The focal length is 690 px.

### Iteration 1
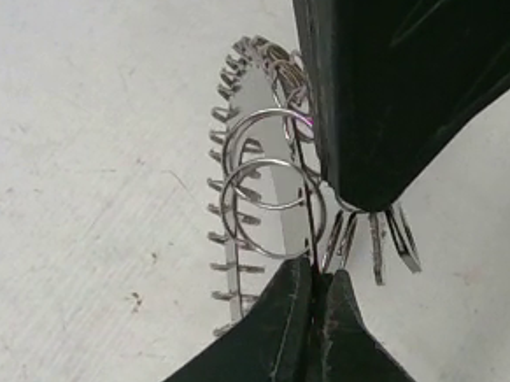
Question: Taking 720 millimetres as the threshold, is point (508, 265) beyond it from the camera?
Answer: nope

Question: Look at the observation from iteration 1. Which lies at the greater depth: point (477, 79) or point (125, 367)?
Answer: point (125, 367)


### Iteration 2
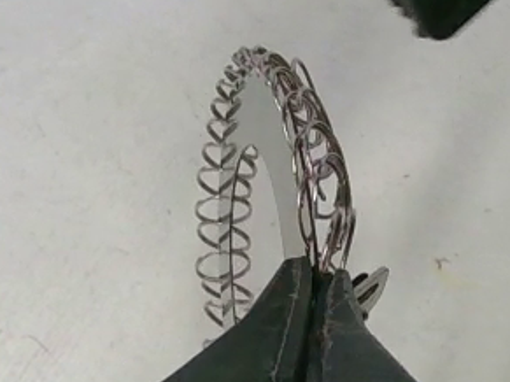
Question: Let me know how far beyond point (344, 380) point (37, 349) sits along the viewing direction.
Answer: about 309 millimetres

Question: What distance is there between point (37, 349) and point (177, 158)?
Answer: about 139 millimetres

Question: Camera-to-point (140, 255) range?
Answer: about 415 millimetres


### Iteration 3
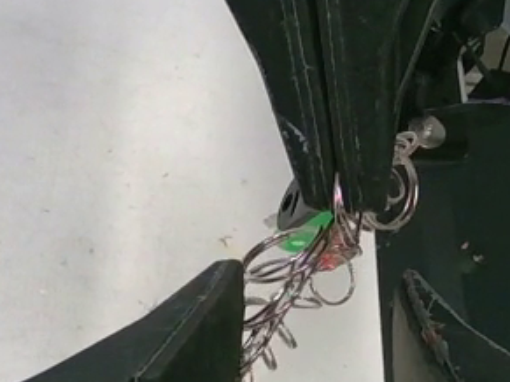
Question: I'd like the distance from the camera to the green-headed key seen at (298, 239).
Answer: about 168 millimetres

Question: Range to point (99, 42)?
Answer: about 518 millimetres

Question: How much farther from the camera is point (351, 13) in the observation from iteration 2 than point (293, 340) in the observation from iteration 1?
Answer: 393 millimetres

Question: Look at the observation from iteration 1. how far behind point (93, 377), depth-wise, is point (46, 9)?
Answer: about 80 millimetres

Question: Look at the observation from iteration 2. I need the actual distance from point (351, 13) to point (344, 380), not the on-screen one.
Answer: about 440 millimetres

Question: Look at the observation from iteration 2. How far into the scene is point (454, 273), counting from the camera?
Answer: about 388 millimetres

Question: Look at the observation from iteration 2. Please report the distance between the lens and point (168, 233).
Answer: about 420 millimetres

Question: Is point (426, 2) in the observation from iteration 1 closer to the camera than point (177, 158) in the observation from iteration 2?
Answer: yep

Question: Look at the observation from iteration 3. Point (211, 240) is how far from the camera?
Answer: about 466 millimetres

